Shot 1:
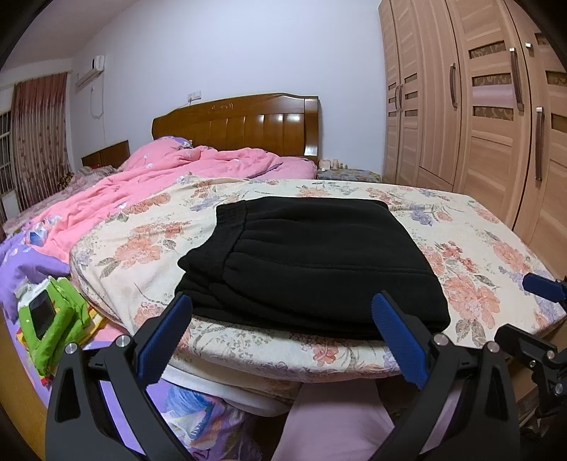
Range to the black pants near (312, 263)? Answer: around 8.7 inches
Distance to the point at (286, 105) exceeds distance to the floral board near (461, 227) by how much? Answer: around 50.8 inches
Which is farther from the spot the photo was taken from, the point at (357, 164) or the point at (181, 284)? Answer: the point at (357, 164)
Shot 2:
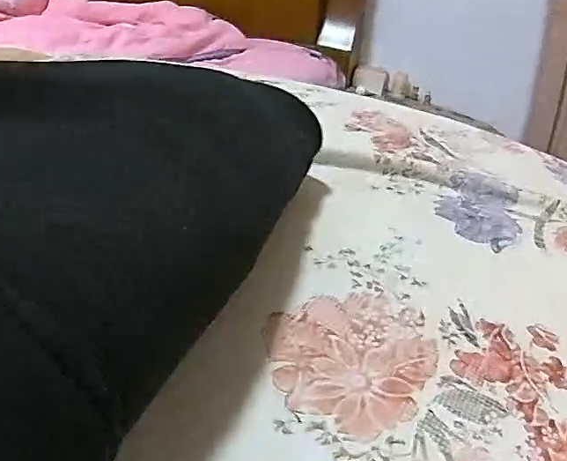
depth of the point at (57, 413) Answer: around 3.6 inches
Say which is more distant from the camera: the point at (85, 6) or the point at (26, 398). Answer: the point at (85, 6)
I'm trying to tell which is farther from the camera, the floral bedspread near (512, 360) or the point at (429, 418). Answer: the floral bedspread near (512, 360)
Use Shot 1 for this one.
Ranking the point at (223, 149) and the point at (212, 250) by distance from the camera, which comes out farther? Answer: the point at (223, 149)
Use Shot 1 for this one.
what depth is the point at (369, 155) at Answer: around 72.1 inches
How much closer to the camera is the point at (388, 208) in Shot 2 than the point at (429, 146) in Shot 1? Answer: 22.9 inches
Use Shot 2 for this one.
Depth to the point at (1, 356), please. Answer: around 3.5 inches
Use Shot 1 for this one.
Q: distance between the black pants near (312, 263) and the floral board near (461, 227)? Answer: around 16.9 inches
